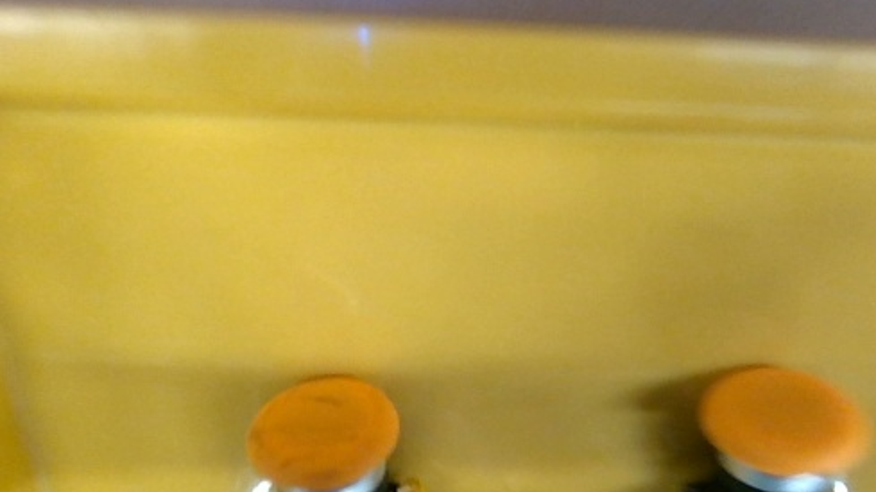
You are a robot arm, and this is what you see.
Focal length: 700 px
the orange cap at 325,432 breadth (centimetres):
3.9
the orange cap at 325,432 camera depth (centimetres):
18.3
